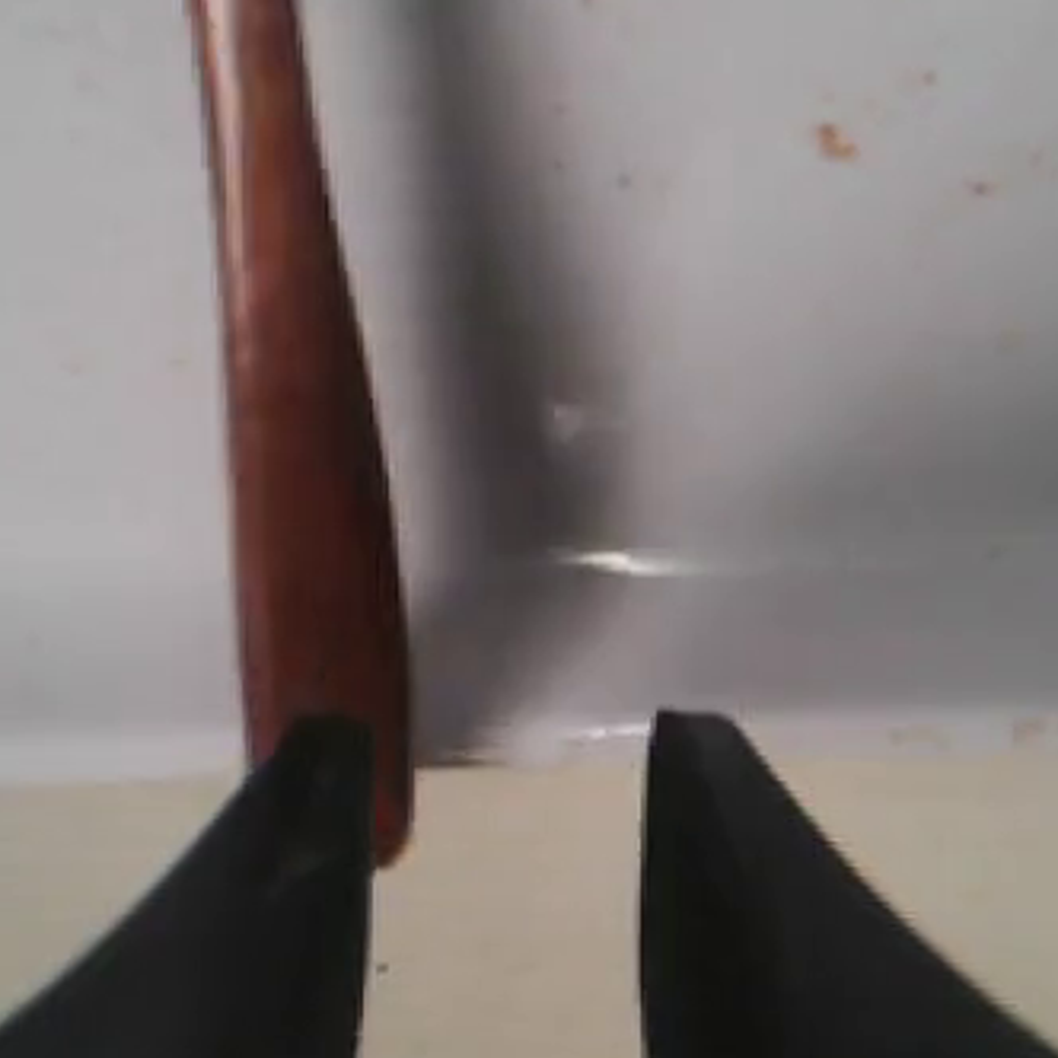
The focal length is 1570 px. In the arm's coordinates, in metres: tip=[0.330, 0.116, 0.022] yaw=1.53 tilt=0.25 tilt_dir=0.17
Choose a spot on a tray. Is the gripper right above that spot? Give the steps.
Tray: pixel (944, 282)
Where the gripper would land: (498, 540)
Offset right in the picture ≈ 0.039 m
Offset up in the picture ≈ 0.027 m
Picture right, in the arm's axes = (cos(yaw), sin(yaw)) = (cos(1.53), sin(1.53)) = (0.041, 0.999)
Picture up, in the arm's axes = (-sin(yaw), cos(yaw)) = (-0.999, 0.041)
Move = offset right × picture right + offset up × picture up = 0.039 × (0.041, 0.999) + 0.027 × (-0.999, 0.041) = (-0.025, 0.040) m
New position = tip + move = (0.330, 0.116) + (-0.025, 0.040) = (0.305, 0.156) m
Distance to move = √((-0.025)² + 0.040²) = 0.047 m
Lined up (within 0.02 m)? 0.047 ≥ 0.02, so no
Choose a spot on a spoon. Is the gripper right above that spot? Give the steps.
Spoon: pixel (288, 409)
Where the gripper would land: (498, 540)
Offset right in the picture ≈ -0.016 m
Offset up in the picture ≈ 0.031 m
Picture right, in the arm's axes = (cos(yaw), sin(yaw)) = (cos(1.53), sin(1.53)) = (0.041, 0.999)
Picture up, in the arm's axes = (-sin(yaw), cos(yaw)) = (-0.999, 0.041)
Move = offset right × picture right + offset up × picture up = -0.016 × (0.041, 0.999) + 0.031 × (-0.999, 0.041) = (-0.032, -0.015) m
New position = tip + move = (0.330, 0.116) + (-0.032, -0.015) = (0.298, 0.101) m
Distance to move = √((-0.032)² + (-0.015)²) = 0.035 m
Lined up (within 0.02 m)? 0.035 ≥ 0.02, so no
